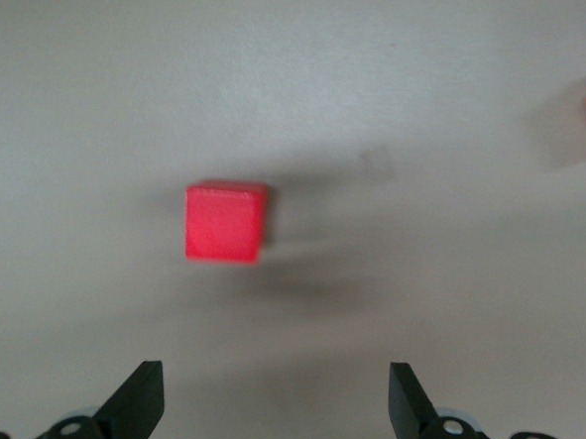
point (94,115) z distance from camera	0.293 m
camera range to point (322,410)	0.347 m
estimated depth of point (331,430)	0.351 m
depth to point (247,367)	0.339 m
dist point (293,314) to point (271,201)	0.099 m
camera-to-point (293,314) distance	0.327 m
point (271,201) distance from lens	0.307 m
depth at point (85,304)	0.327 m
